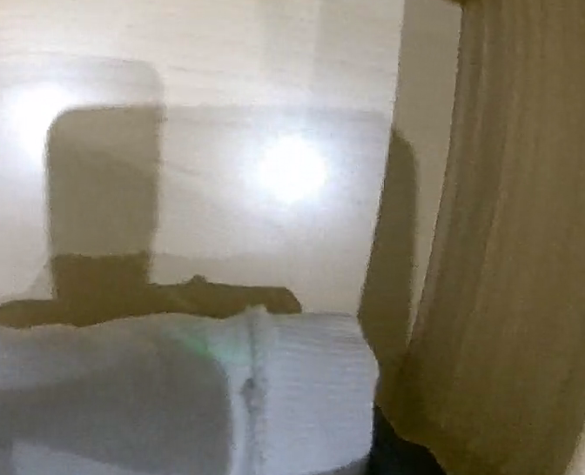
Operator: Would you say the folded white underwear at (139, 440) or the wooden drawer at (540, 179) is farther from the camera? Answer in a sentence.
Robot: Of the folded white underwear at (139, 440) and the wooden drawer at (540, 179), the more remote from the camera is the wooden drawer.
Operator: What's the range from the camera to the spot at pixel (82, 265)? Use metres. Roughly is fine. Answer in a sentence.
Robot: The distance between the lens and the spot at pixel (82, 265) is 0.12 m.
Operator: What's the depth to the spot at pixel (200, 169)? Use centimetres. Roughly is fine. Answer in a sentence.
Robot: The camera sees the spot at pixel (200, 169) at a depth of 13 cm.
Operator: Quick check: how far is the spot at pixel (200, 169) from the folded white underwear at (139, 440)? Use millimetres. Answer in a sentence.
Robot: Measured point to point, the spot at pixel (200, 169) and the folded white underwear at (139, 440) are 66 mm apart.
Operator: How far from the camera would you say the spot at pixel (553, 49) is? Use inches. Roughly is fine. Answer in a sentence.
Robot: Measured from the camera, the spot at pixel (553, 49) is 4 in away.
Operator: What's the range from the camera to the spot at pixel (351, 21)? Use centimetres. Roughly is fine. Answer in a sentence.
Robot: Seen from the camera, the spot at pixel (351, 21) lies at a depth of 13 cm.
